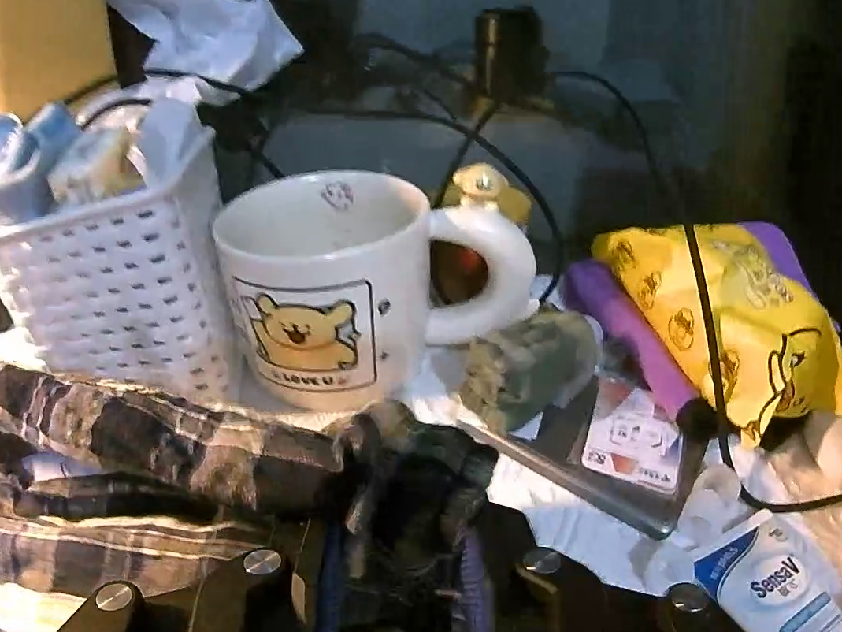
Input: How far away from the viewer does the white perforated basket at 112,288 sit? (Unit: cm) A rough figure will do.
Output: About 16 centimeters
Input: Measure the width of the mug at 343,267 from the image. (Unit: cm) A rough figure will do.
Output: About 13 centimeters
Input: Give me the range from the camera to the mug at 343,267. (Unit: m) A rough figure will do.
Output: About 0.18 meters
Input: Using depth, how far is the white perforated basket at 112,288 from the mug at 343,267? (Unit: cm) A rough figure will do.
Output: About 9 centimeters
